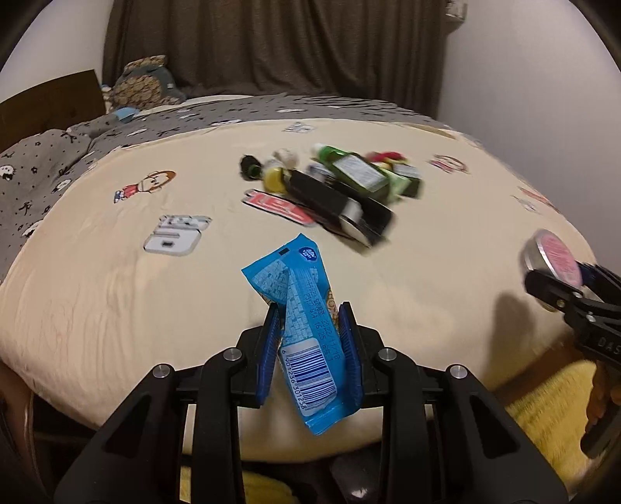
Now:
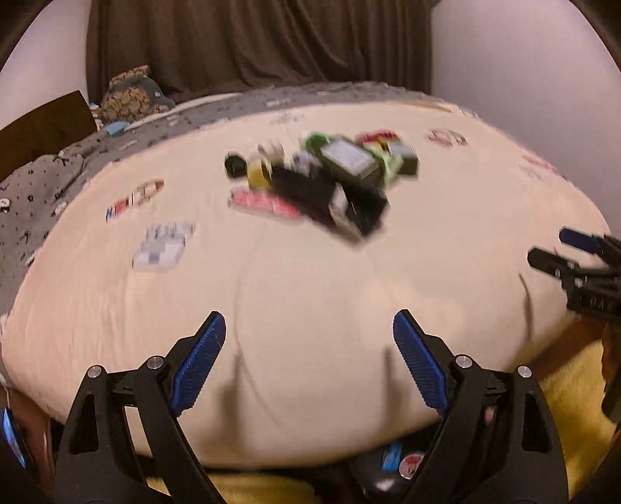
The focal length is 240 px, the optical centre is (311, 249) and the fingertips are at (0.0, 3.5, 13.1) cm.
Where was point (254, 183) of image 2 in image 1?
[269, 187]
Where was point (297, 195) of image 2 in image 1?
[310, 203]
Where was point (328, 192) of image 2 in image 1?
[341, 203]
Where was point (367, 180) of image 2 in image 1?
[375, 196]
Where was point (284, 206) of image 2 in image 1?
[297, 211]
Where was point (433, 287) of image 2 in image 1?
[430, 298]
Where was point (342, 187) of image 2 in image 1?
[354, 200]
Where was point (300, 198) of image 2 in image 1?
[314, 205]
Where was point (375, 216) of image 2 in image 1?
[381, 229]
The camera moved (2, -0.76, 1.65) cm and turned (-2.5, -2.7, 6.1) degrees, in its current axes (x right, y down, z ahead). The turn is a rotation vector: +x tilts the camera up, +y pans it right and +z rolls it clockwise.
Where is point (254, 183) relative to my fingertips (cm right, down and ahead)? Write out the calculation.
Match in image 1: (269, 187)
Lens distortion: too large to triangulate
Estimated depth ≈ 26.2 cm
Right of the camera ≈ -6.6 cm
Down from the camera ≈ -7.6 cm
From the fingertips = (right, down, depth) - fingertips = (-6.6, -7.6, 26.2) - (0.0, 3.5, 13.1) = (-6.6, -11.1, 13.1) cm
Between the fingers? no
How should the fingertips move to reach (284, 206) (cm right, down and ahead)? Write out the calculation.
Match in image 1: (297, 211)
Lens distortion: small
Without the rotation = (297, 211) rotated by (2.5, 2.7, -6.1) degrees = (304, 201)
Disparity in x = 304 - 284 = 20 px
Pixels from centre = 304 - 311 = -7 px
Depth = (focal length × move right - pixels from centre × move ahead) / disparity = (240 × 2 - (-7) × 1.65) / 20 = (480 - (-11.55)) / 20 = 491.55 / 20 = 24.6 cm
Right of the camera = (x - centre x) × depth / focal length = (284 - 311) × 24.6 / 240 = -2.8 cm
Down from the camera = (y - centre y) × depth / focal length = (206 - 249) × 24.6 / 240 = -4.4 cm
From the fingertips = (right, down, depth) - fingertips = (-2.8, -4.4, 24.6) - (0.0, 3.5, 13.1) = (-2.8, -7.9, 11.5) cm
Between the fingers? no
